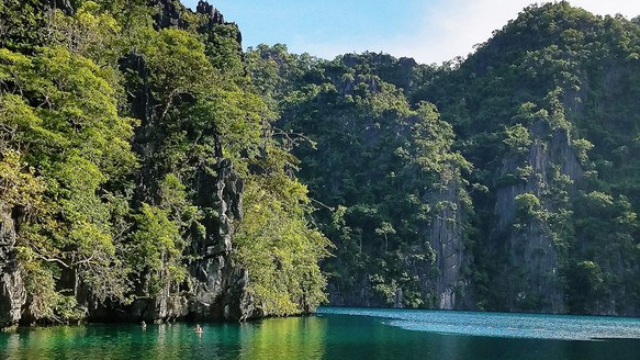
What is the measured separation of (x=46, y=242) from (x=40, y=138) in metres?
4.86

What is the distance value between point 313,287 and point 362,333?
3053 centimetres

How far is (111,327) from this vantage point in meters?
41.1

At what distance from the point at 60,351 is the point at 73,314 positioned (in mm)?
15605

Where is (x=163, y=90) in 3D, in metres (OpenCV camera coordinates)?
(-11.48, -6.55, 50.45)

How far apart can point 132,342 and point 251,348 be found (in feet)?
17.6

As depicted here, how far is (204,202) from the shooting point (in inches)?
2008

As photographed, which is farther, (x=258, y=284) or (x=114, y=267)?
(x=258, y=284)

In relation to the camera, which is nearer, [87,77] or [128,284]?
[87,77]

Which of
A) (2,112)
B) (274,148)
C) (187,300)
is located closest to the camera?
(2,112)

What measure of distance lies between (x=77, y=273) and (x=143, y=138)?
11.5 m

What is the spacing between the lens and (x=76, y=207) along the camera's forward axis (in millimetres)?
33859

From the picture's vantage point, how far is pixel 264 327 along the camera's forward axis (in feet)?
153

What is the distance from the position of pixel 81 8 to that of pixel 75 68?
34.2 feet

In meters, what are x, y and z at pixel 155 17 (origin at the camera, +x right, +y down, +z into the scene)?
(-14.13, -14.02, 59.27)

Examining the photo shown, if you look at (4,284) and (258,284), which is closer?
(4,284)

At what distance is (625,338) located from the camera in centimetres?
4559

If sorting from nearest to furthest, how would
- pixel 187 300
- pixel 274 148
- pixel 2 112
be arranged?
1. pixel 2 112
2. pixel 187 300
3. pixel 274 148

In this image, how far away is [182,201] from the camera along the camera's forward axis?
160 feet

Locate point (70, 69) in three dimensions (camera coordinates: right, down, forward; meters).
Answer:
(-12.60, -5.58, 35.01)

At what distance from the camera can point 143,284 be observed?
44540mm

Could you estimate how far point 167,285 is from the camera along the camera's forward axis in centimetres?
4644

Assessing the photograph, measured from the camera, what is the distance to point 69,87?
1436 inches
